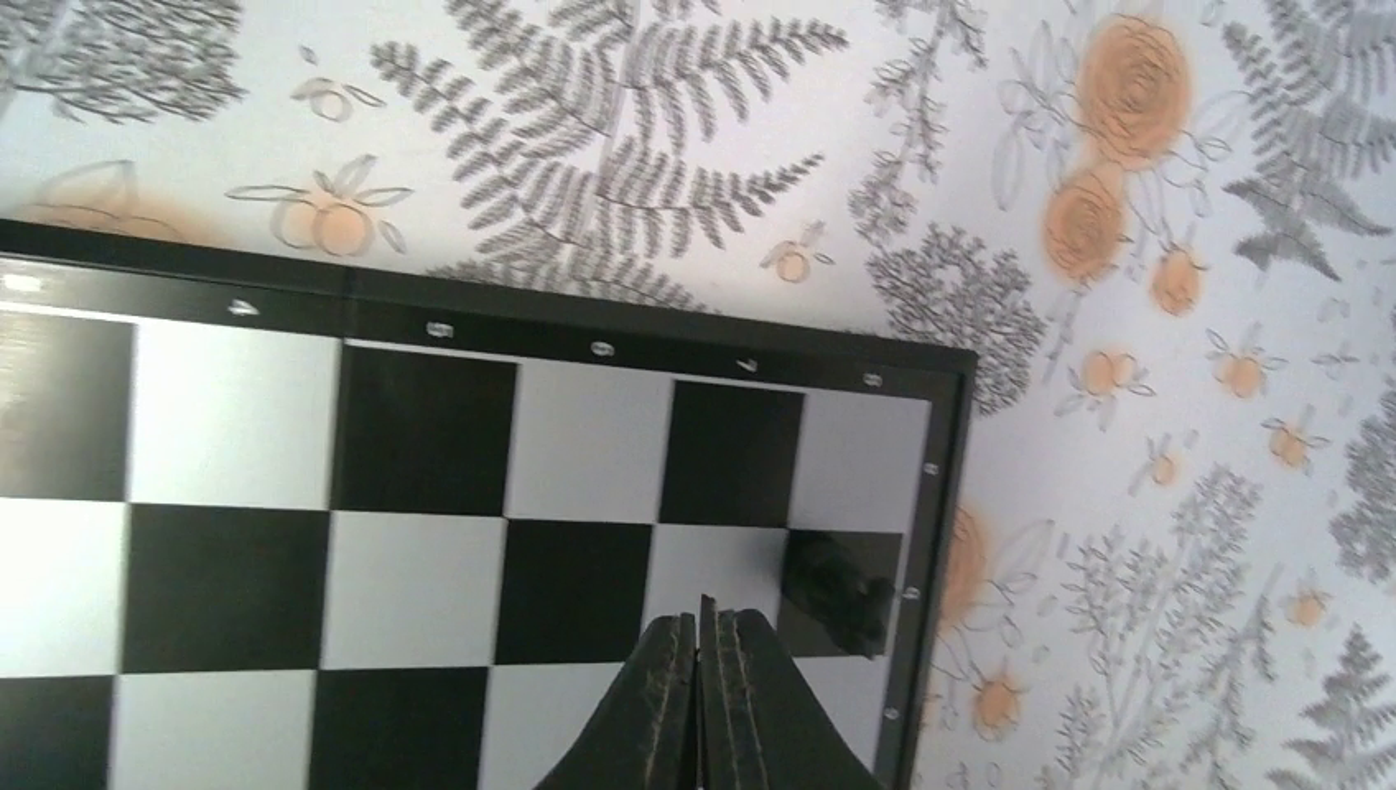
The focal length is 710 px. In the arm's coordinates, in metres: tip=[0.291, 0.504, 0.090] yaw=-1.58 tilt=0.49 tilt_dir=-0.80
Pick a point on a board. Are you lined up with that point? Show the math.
Board: pixel (366, 509)
Going straight down, the gripper lands at: (619, 534)
Error right in the picture ≈ -0.049 m
Error up in the picture ≈ 0.011 m
Picture right, in the arm's axes = (cos(yaw), sin(yaw)) = (cos(-1.58), sin(-1.58)) = (-0.009, -1.000)
Picture up, in the arm's axes = (-sin(yaw), cos(yaw)) = (1.000, -0.009)
Move = error right × picture right + error up × picture up = -0.049 × (-0.009, -1.000) + 0.011 × (1.000, -0.009) = (0.011, 0.049) m
Target = tip + move = (0.291, 0.504) + (0.011, 0.049) = (0.302, 0.553) m
Length of the move = √(0.011² + 0.049²) = 0.050 m
Lined up (within 0.02 m)? 0.050 ≥ 0.02, so no
